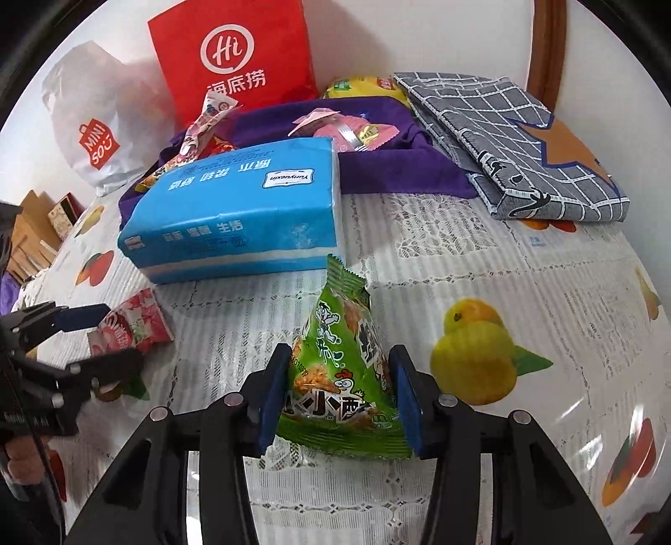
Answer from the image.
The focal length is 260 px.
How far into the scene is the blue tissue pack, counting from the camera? 119 mm.
